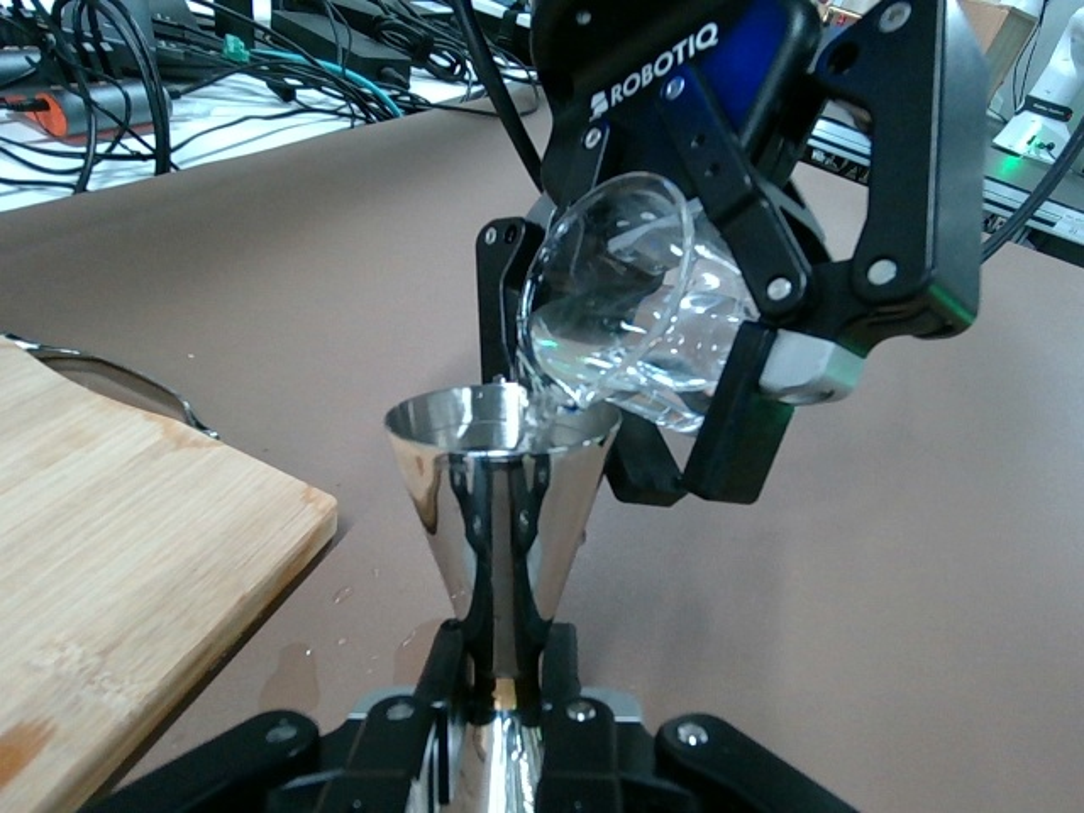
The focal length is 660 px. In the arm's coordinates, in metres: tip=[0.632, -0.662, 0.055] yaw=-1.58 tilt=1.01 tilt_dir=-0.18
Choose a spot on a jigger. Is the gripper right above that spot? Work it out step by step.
Jigger: pixel (498, 492)
Where the gripper would land: (506, 661)
Error right in the image ~ -0.014 m
Error up in the image ~ -0.004 m
Image right, in the arm's axes = (cos(yaw), sin(yaw)) = (cos(-1.58), sin(-1.58)) = (-0.009, -1.000)
Image up, in the arm's axes = (-sin(yaw), cos(yaw)) = (1.000, -0.009)
Move = error right * image right + error up * image up = -0.014 * (-0.009, -1.000) + (-0.004) * (1.000, -0.009) = (-0.004, 0.014) m
New position = tip + move = (0.632, -0.662) + (-0.004, 0.014) = (0.628, -0.648) m
Distance to move = sqrt((-0.004)**2 + 0.014**2) = 0.015 m
Lined up (within 0.02 m)? 0.015 < 0.02, so yes
